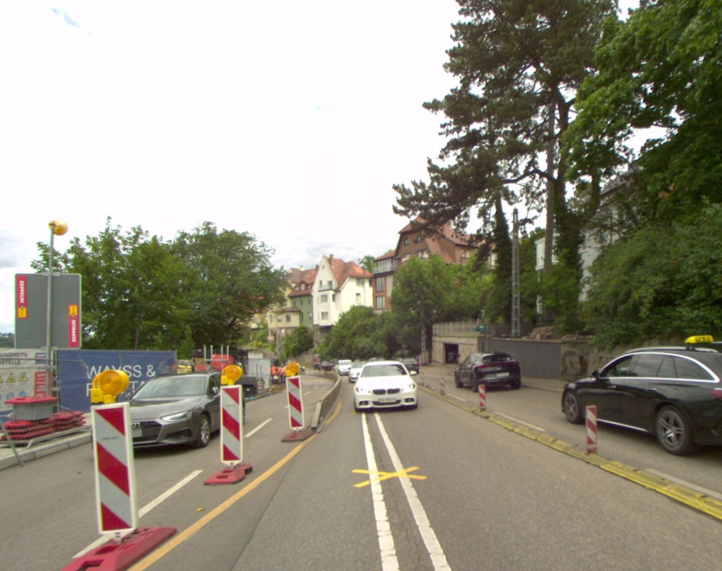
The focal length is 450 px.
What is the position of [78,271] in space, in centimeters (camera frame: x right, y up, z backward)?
(-1076, 31, -1975)

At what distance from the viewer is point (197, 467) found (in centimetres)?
762

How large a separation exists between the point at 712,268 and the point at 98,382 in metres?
16.2

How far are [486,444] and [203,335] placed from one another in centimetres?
3129

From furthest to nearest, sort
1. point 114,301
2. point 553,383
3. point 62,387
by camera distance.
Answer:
point 114,301 → point 553,383 → point 62,387

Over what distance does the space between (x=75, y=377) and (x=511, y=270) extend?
20.6 meters

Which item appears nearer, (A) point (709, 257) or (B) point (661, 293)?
(A) point (709, 257)

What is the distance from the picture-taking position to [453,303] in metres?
52.1

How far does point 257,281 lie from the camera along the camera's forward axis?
38.2 meters

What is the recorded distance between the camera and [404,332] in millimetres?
49726

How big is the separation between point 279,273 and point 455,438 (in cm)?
3540

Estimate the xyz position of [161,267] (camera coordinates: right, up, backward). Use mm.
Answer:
(-8903, 595, -22856)

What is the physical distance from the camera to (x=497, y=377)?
15.2 m

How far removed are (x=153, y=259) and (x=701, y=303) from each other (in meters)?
22.0

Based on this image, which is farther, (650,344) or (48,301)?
(650,344)

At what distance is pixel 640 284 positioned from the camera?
10898 millimetres

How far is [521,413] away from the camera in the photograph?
35.6ft

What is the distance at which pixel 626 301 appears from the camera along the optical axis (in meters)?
12.0

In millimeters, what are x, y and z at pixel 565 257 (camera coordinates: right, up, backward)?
(11352, 1549, -23809)

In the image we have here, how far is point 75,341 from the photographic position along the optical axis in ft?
34.2

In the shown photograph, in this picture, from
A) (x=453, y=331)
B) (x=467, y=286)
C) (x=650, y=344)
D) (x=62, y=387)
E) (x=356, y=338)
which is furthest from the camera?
(x=356, y=338)

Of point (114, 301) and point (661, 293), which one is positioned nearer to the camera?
point (661, 293)

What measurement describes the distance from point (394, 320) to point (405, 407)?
50.9 meters
